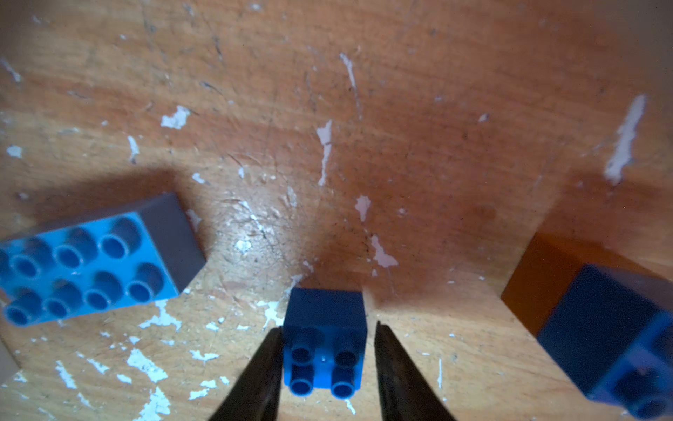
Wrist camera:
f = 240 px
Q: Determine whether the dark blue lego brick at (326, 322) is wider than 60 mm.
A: No.
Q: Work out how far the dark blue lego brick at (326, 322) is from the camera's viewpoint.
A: 86 mm.
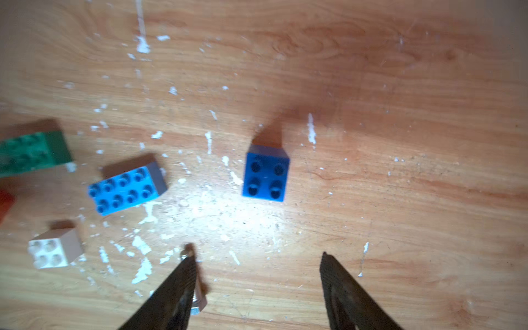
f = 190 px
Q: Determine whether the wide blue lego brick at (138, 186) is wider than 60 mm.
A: No.
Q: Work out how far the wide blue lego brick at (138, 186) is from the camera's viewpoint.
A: 179 mm.
